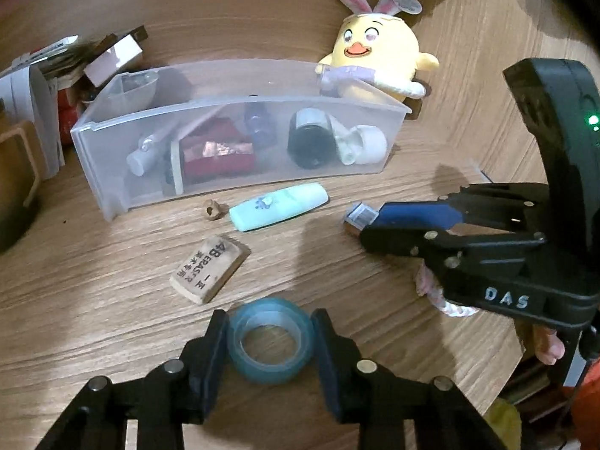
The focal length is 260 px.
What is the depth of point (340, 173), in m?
0.222
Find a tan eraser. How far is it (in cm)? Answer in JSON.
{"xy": [210, 270], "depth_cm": 13.9}
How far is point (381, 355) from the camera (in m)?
0.125
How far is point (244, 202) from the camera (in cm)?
17.6
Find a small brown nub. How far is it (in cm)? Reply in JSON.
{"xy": [212, 210], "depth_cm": 17.8}
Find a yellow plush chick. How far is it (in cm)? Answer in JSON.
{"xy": [378, 48], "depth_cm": 27.1}
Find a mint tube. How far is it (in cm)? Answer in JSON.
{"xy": [278, 206], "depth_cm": 17.4}
